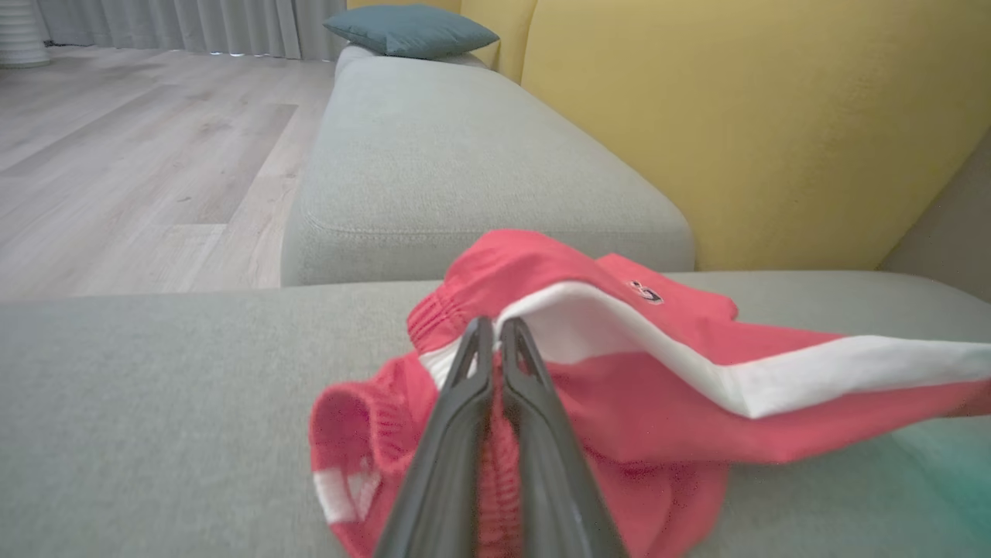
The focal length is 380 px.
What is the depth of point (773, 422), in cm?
16.1
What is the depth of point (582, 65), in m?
0.917
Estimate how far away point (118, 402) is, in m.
0.178
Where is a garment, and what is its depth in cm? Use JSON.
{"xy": [657, 388], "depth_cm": 14.1}
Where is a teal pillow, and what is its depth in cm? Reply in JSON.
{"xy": [411, 29], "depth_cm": 125.1}
